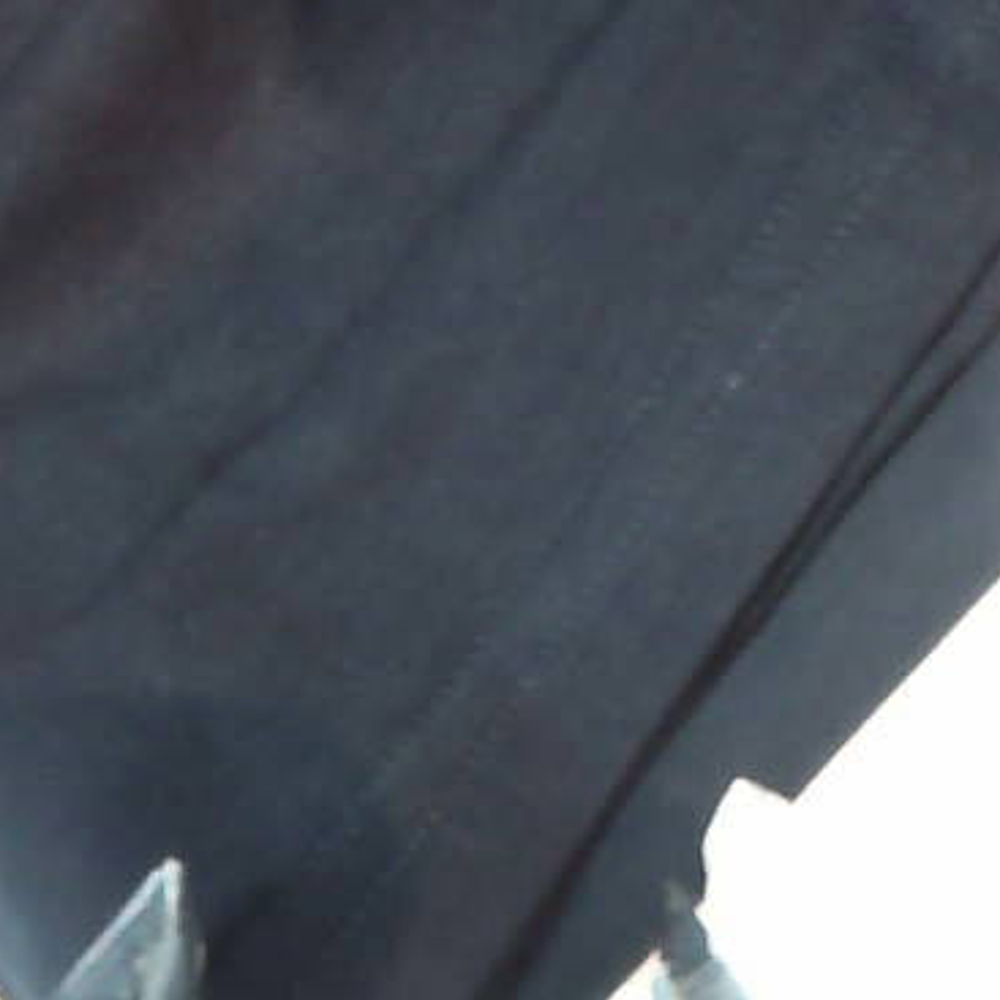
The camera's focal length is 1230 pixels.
**Question:** If I want the fingers aimed exactly at the dark fabric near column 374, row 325, how do I shift them without going forward?
**Answer:** 1.0 cm left and 2.4 cm up in the tool frame.

**Question:** fingertips to the dark fabric, forward component along the tool axis only?
**Answer:** Around 6.0 cm to go.

